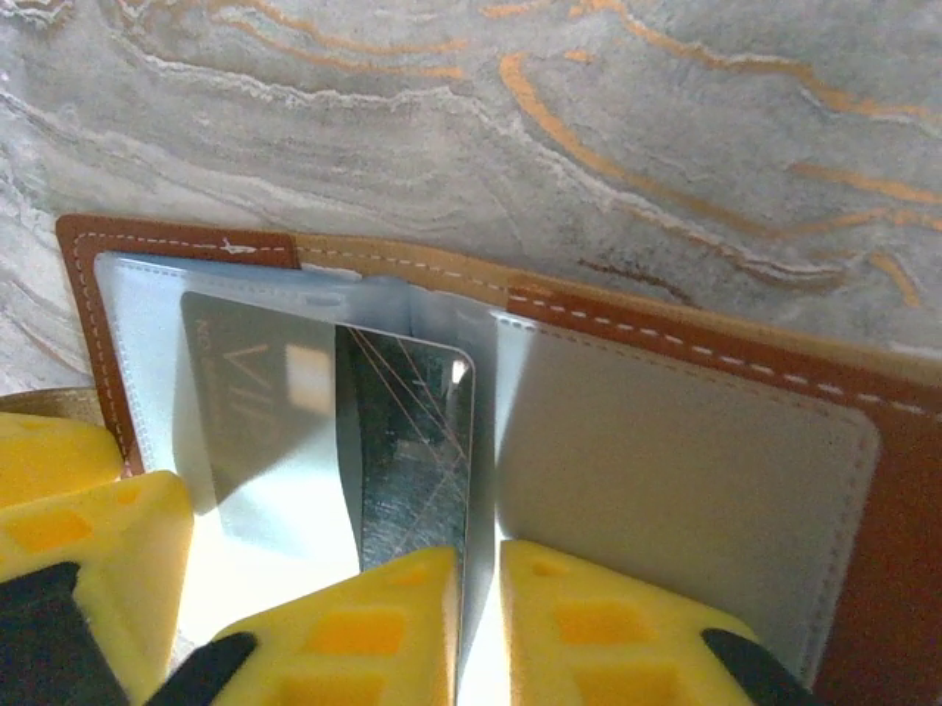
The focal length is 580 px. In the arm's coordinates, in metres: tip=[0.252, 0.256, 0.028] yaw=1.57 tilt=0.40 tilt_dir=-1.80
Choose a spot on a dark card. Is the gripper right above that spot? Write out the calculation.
Dark card: at (412, 441)
Spot straight below the gripper: (482, 565)
Offset right in the image ≈ -0.011 m
Offset up in the image ≈ 0.021 m
Image right, in the arm's axes = (cos(yaw), sin(yaw)) = (cos(1.57), sin(1.57)) = (0.001, 1.000)
Image up, in the arm's axes = (-sin(yaw), cos(yaw)) = (-1.000, 0.001)
Move = offset right · image right + offset up · image up = -0.011 · (0.001, 1.000) + 0.021 · (-1.000, 0.001) = (-0.021, -0.011) m
Target = tip + move = (0.252, 0.256) + (-0.021, -0.011) = (0.231, 0.245) m
Length of the move = √((-0.021)² + (-0.011)²) = 0.024 m
Lined up (within 0.02 m)? 0.024 ≥ 0.02, so no
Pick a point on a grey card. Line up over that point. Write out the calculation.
Grey card: at (243, 412)
Spot straight below the gripper: (482, 565)
Offset right in the image ≈ -0.044 m
Offset up in the image ≈ 0.022 m
Image right, in the arm's axes = (cos(yaw), sin(yaw)) = (cos(1.57), sin(1.57)) = (0.001, 1.000)
Image up, in the arm's axes = (-sin(yaw), cos(yaw)) = (-1.000, 0.001)
Move = offset right · image right + offset up · image up = -0.044 · (0.001, 1.000) + 0.022 · (-1.000, 0.001) = (-0.022, -0.044) m
Target = tip + move = (0.252, 0.256) + (-0.022, -0.044) = (0.230, 0.212) m
Length of the move = √((-0.022)² + (-0.044)²) = 0.049 m
Already lined up (within 0.02 m)? 0.049 ≥ 0.02, so no
